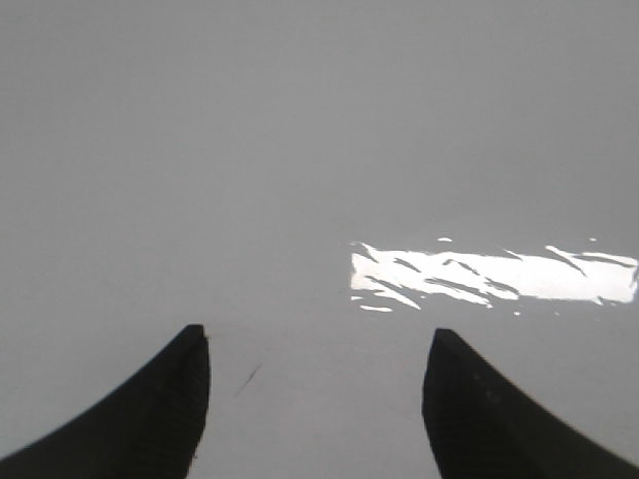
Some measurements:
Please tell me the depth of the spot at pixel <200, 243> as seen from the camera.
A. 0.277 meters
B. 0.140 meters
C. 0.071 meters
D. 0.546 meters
A. 0.277 meters
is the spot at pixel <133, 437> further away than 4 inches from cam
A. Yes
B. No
B. No
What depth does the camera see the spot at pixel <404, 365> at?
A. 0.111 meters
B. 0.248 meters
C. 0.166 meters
B. 0.248 meters
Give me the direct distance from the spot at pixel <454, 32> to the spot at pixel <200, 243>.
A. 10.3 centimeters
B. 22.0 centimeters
B. 22.0 centimeters
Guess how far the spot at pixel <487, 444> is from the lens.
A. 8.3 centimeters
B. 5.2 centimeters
A. 8.3 centimeters
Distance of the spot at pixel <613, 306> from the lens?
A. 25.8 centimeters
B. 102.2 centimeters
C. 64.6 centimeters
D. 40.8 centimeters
A. 25.8 centimeters
